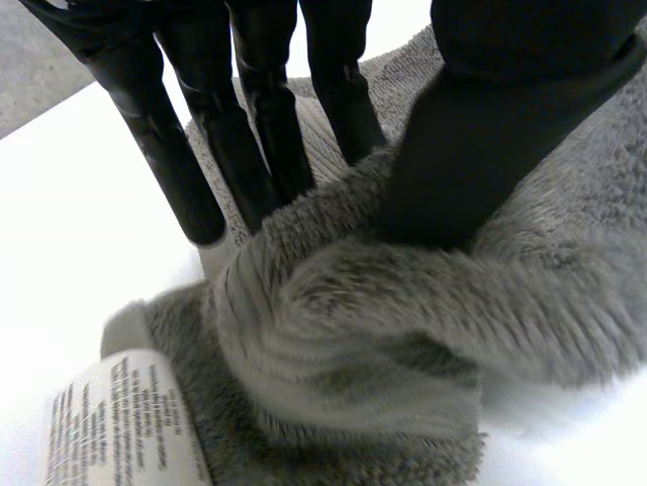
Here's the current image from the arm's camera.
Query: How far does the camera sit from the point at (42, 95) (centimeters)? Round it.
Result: ~51 cm
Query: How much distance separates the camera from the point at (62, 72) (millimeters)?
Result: ~517 mm
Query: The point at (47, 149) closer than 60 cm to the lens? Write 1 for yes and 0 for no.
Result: 1
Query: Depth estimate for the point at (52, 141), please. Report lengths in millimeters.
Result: ~443 mm
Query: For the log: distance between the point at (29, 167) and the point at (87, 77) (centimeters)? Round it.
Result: ~19 cm
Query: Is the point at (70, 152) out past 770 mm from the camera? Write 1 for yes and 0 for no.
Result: 0
